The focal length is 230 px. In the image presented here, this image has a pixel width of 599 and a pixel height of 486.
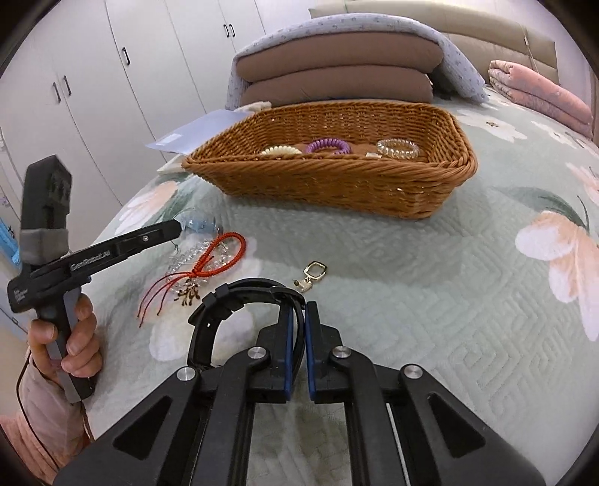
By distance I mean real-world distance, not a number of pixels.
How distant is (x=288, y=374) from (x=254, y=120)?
0.345 meters

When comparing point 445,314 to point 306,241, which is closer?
point 445,314

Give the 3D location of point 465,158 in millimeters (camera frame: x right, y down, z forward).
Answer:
(113, -61, 116)

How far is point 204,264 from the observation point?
18.9 centimetres

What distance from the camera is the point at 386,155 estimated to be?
22.4cm

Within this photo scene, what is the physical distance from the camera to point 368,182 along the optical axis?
15.4 cm

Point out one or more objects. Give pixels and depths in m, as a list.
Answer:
- black watch (240, 295): 0.125 m
- basket (337, 180): 0.166 m

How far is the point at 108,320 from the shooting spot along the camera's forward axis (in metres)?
0.177

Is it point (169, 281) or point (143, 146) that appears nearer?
point (169, 281)

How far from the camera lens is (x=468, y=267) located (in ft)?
0.434

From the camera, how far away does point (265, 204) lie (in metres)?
0.237

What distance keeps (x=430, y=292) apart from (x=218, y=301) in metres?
0.131

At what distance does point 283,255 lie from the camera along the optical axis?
18.3 cm

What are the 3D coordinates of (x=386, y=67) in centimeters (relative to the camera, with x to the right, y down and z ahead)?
(24.0, -49.4, 44.5)

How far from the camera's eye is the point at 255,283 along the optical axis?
126 millimetres

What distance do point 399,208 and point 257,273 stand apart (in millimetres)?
123

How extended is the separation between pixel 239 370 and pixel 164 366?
116 mm

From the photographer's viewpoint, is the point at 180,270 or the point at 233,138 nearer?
the point at 180,270
